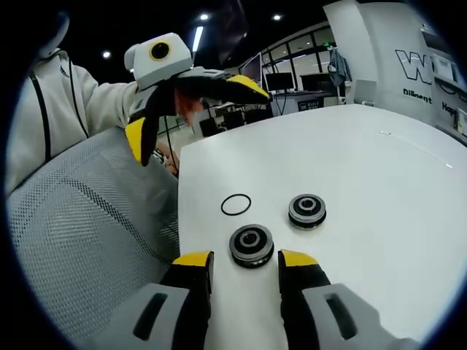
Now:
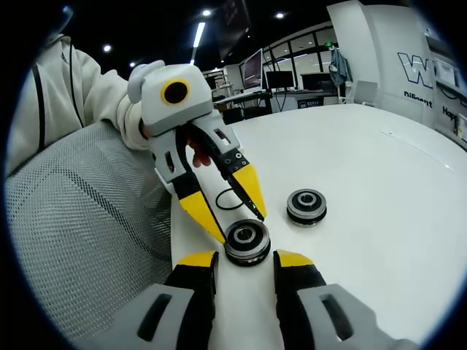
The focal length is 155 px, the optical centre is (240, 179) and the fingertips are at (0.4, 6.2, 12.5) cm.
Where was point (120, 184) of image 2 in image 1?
[127, 192]
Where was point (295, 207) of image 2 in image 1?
[297, 212]
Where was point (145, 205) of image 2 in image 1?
[150, 211]
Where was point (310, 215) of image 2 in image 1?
[311, 219]
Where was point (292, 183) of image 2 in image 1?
[293, 188]
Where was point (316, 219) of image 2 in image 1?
[316, 222]
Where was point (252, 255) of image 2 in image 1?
[257, 258]
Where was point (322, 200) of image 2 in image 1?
[321, 204]
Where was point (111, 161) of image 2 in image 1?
[116, 170]
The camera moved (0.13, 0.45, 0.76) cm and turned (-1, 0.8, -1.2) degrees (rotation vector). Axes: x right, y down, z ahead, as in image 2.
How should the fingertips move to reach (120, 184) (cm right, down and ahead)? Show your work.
In image 1: (127, 192)
Lens distortion: too large to triangulate
Depth by eye ≈ 16.9 cm
Right of the camera ≈ -16.7 cm
Down from the camera ≈ 0.8 cm
Offset = (right, down, depth) - fingertips = (-16.7, 0.8, 16.9) - (0.4, 6.2, 12.5) = (-17.1, -5.4, 4.4) cm
If I closed now, would that point be between the fingertips? no
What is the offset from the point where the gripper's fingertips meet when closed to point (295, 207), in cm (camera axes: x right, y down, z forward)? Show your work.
In image 1: (297, 212)
Lens distortion: small
Without the rotation = (297, 212) rotated by (1, -0.8, 1.2) degrees = (294, 210)
Parallax in y = 210 - 207 = 3 px, too small to triangulate
Depth by eye ≈ 14.4 cm
Right of the camera ≈ 5.5 cm
Down from the camera ≈ 2.8 cm
Offset = (right, down, depth) - fingertips = (5.5, 2.8, 14.4) - (0.4, 6.2, 12.5) = (5.1, -3.4, 1.9) cm
If I closed now, would that point be between the fingertips? no
